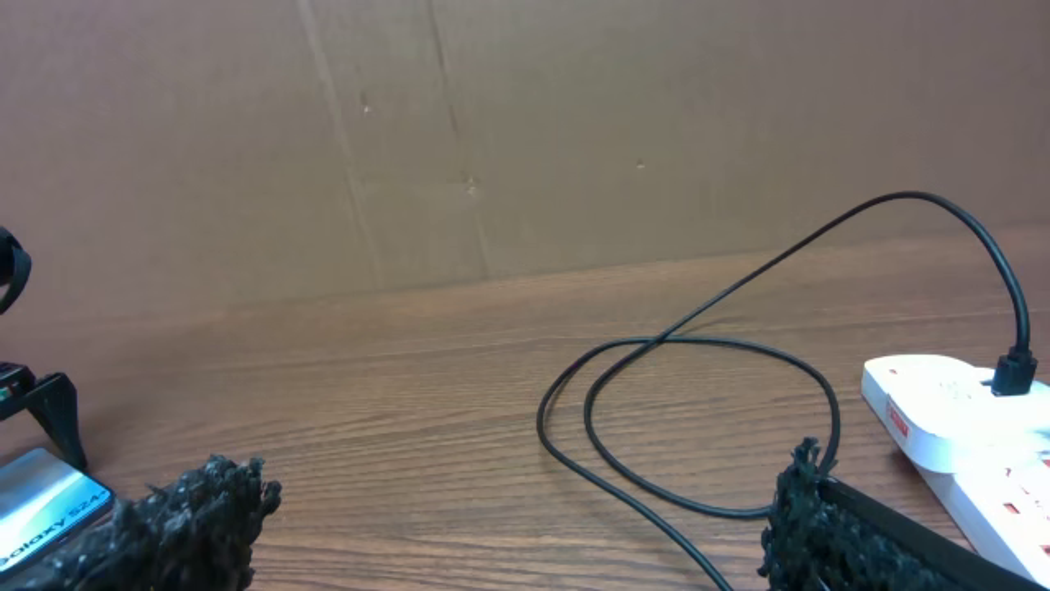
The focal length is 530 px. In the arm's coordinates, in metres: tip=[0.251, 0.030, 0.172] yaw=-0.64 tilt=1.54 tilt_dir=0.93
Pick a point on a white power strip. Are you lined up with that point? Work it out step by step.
White power strip: pixel (972, 434)
Going straight down, the gripper lands: below the image
Offset right in the image ≈ 0.195 m
Offset up in the image ≈ 0.127 m
Image right, in the arm's axes = (cos(yaw), sin(yaw)) = (cos(-0.64), sin(-0.64)) = (0.802, -0.597)
Image up, in the arm's axes = (-sin(yaw), cos(yaw)) = (0.597, 0.802)
Move = offset right × image right + offset up × image up = 0.195 × (0.802, -0.597) + 0.127 × (0.597, 0.802) = (0.232, -0.015) m
New position = tip + move = (0.251, 0.030) + (0.232, -0.015) = (0.483, 0.015) m
Distance to move = √(0.232² + (-0.015)²) = 0.232 m
Lined up (within 0.02 m)? 0.232 ≥ 0.02, so no
